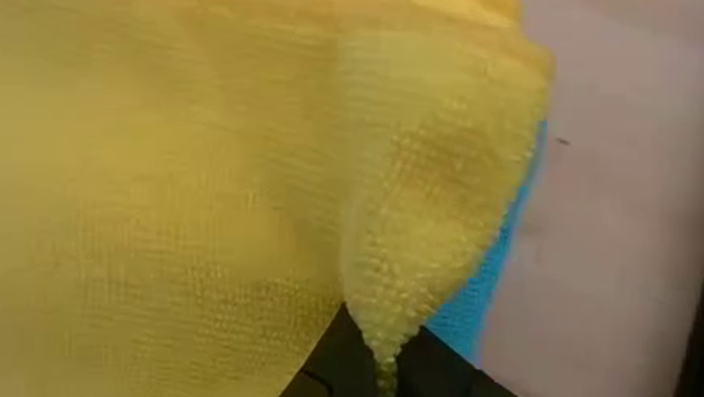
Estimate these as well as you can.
Q: Distance of the point at (43, 205) from the lens? Answer in meters.
A: 0.139 m
Q: Could you figure out which of the point at (222, 80) and the point at (518, 159) is farther away?
A: The point at (222, 80)
Q: Please tell me whether the point at (520, 110) or the point at (95, 340) is farther from the camera.
A: The point at (95, 340)
Q: Give me the range from the camera to the point at (634, 141). Answer in meters.
A: 0.177 m
Q: The point at (95, 340) is how far from the point at (520, 110)? Answer in meters.
A: 0.120 m
Q: How far away does the point at (703, 64) sit from the point where this was shot? Answer in meters.
A: 0.183 m
